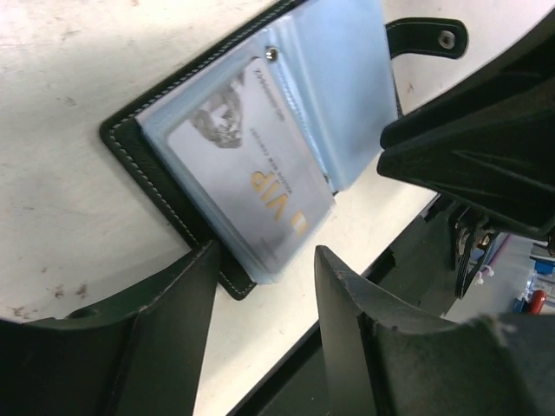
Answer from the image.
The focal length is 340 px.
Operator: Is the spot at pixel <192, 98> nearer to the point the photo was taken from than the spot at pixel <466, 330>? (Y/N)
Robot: N.
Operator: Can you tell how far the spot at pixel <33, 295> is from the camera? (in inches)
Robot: 4.4
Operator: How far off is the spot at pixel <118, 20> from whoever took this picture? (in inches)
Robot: 4.4
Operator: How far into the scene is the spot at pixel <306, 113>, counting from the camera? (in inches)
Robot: 6.7
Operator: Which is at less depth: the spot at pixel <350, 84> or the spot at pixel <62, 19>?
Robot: spot at pixel <62, 19>
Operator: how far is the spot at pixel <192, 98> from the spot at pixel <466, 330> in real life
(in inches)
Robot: 4.6
